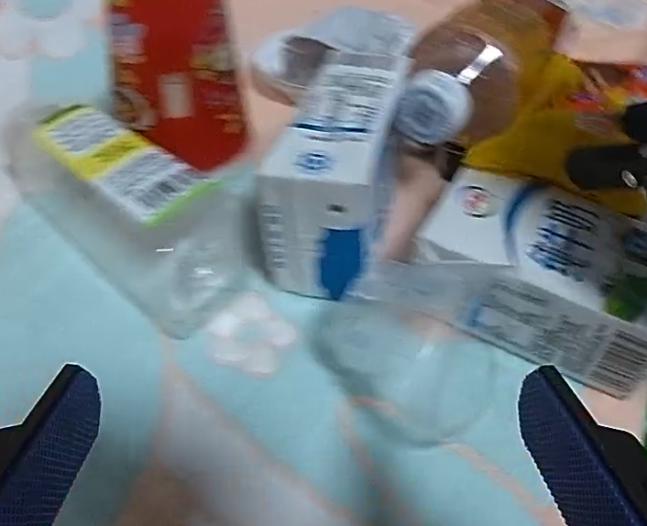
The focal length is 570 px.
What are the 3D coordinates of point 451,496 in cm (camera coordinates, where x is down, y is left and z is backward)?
(8.2, -4.5, -18.3)

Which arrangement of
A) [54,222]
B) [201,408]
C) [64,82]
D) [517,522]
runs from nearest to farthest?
[517,522] → [201,408] → [54,222] → [64,82]

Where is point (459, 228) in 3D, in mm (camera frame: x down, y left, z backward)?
(-13, -52, -212)

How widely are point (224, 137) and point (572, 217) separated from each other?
0.171 metres

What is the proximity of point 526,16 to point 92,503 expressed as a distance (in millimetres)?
312

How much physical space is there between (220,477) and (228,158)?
166 millimetres

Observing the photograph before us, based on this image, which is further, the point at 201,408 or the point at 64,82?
the point at 64,82

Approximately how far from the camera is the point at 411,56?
0.860 feet

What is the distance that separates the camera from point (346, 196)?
19.7 centimetres

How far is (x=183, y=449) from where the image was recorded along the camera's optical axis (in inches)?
7.56

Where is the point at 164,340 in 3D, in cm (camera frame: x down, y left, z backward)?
(3.3, 6.5, -22.6)

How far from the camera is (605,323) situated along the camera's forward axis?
186 millimetres

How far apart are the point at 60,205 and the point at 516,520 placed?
23.3cm

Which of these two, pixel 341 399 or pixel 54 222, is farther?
pixel 54 222

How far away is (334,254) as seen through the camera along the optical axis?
21.9cm

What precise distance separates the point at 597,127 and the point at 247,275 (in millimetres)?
167

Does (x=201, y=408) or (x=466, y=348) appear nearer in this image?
(x=201, y=408)

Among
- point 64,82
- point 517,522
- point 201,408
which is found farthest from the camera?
point 64,82

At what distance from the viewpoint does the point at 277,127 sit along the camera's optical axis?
0.330 meters

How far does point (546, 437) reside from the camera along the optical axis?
10.0 cm

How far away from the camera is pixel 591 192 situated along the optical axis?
0.223 metres

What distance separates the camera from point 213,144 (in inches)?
10.81

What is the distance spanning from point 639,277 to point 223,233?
0.164 m
